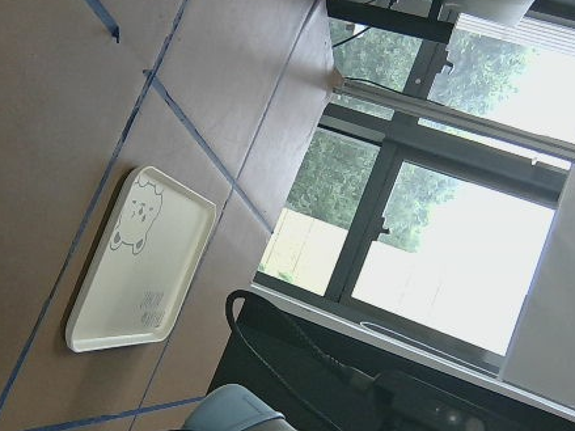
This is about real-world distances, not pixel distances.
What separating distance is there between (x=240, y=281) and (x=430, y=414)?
0.904 meters

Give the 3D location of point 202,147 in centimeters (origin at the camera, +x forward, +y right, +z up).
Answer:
(82.6, -11.6, 9.3)

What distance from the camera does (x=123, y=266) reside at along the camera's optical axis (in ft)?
2.358

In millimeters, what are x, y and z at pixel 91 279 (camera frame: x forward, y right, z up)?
(642, -211, -69)

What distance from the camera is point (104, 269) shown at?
673mm

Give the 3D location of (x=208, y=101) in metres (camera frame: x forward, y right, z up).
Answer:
(0.792, -0.103, 0.149)

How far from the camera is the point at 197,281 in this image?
1.005m

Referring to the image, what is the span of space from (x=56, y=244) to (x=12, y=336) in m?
0.093

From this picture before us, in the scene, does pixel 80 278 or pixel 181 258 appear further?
pixel 181 258

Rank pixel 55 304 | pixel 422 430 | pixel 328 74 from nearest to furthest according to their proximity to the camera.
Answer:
1. pixel 422 430
2. pixel 55 304
3. pixel 328 74

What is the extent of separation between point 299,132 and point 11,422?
873 millimetres

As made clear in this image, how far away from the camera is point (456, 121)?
4.597 ft

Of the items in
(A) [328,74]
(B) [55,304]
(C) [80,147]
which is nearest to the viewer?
(C) [80,147]

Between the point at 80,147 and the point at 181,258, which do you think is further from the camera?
the point at 181,258

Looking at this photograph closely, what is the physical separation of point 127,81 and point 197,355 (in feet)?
2.297

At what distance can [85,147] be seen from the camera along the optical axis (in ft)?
1.837

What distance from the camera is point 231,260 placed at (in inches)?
45.37

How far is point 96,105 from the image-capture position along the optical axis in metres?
0.551

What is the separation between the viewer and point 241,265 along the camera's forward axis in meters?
1.238

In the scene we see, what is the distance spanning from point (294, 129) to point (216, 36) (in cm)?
52.3

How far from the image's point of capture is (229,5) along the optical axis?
75.4cm

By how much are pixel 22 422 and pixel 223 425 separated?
0.948ft

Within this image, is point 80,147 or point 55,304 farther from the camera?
point 55,304
